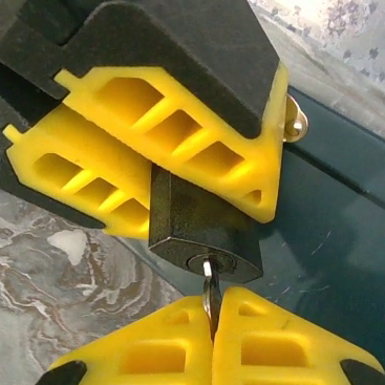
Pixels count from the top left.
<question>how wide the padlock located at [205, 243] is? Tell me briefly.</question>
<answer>The padlock located at [205, 243]: about 1.9 cm.</answer>
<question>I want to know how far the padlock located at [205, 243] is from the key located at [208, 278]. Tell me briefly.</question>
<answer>Approximately 0.8 cm.</answer>
